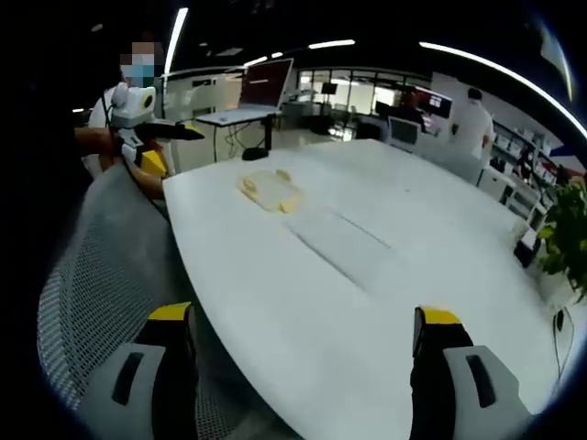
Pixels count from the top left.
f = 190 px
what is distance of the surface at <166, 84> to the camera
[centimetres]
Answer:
353.5
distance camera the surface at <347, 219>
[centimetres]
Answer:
37.7
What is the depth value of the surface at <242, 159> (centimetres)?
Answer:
62.1
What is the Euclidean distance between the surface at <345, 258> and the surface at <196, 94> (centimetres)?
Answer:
624.8
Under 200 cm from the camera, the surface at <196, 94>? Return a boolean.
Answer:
False
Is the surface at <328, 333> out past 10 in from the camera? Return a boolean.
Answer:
False
